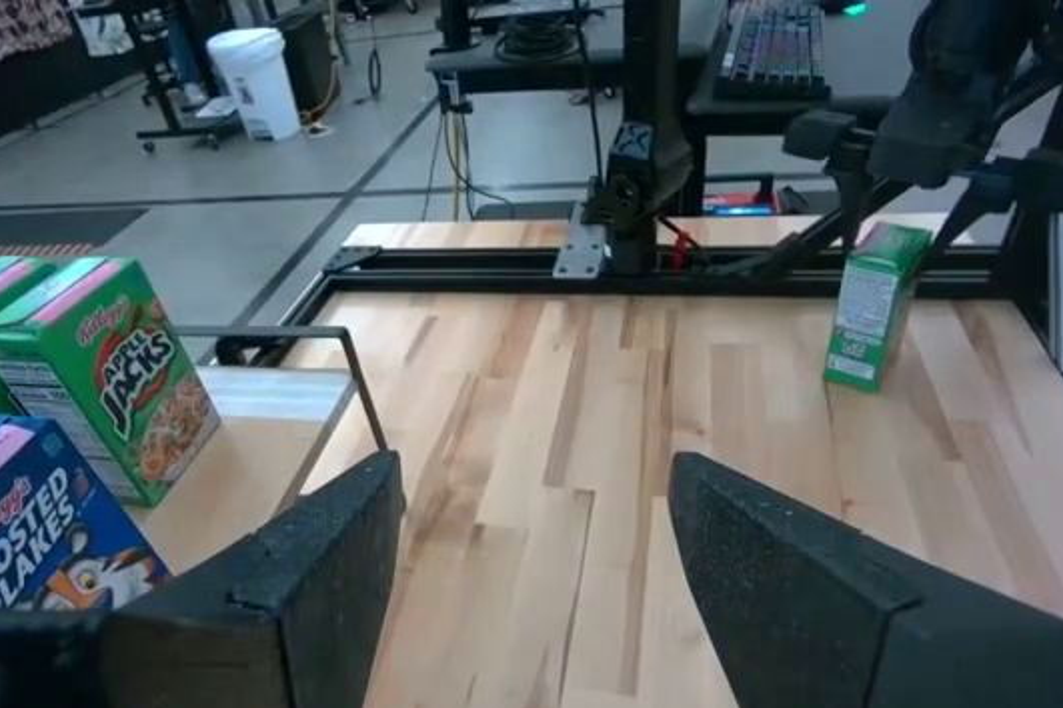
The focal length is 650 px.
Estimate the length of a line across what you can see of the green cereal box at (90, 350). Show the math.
True span ≈ 12.6 cm
Opposite edges: (42, 283), (180, 473)
Apparent span = √((180 − 42)² + (473 − 283)²) = 235 px
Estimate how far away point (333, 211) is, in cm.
311.9
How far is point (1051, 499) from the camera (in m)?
0.44
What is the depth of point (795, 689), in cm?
7.2
